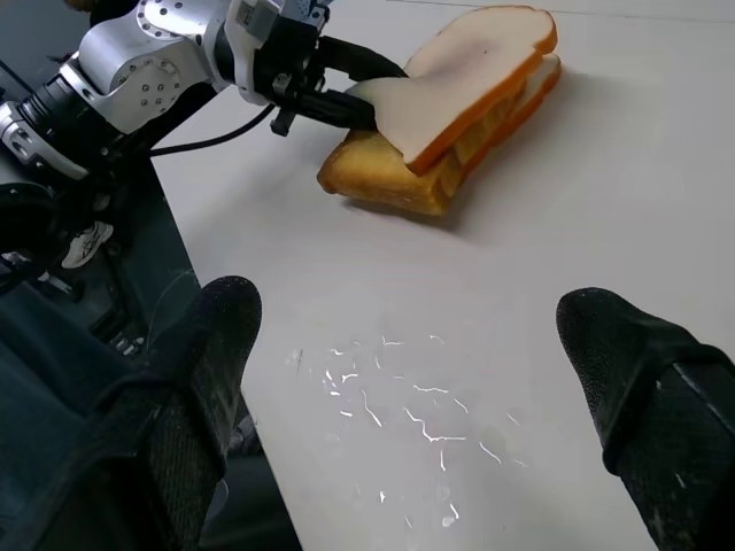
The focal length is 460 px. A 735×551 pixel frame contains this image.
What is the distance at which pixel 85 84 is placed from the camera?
0.293 meters

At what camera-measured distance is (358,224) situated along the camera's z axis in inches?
12.57

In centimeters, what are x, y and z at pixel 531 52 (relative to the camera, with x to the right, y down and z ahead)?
(10.0, -13.3, 26.5)

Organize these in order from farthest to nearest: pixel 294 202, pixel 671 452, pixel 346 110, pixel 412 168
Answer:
pixel 294 202
pixel 346 110
pixel 412 168
pixel 671 452

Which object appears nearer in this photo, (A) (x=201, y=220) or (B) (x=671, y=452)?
(B) (x=671, y=452)

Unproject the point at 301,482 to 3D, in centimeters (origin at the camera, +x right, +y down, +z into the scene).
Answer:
(-3.0, 10.0, 21.9)

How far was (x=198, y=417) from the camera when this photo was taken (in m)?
0.067

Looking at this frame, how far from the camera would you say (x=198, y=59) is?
1.014 ft

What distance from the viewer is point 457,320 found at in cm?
23.6

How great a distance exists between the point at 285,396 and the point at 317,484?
0.186 feet

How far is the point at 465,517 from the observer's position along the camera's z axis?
177mm

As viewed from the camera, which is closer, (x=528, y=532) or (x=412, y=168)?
(x=528, y=532)

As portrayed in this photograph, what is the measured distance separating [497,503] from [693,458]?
0.131m

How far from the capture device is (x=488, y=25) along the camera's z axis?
304 mm

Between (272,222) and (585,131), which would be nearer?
(585,131)

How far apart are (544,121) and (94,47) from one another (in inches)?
11.77

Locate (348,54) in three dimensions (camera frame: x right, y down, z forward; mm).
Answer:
(-10, -158, 319)

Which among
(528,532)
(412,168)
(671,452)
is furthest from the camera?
(412,168)

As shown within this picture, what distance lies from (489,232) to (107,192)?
0.294m

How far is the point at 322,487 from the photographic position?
213 mm

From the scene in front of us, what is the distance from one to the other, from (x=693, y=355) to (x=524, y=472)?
130mm

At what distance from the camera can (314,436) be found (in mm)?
233
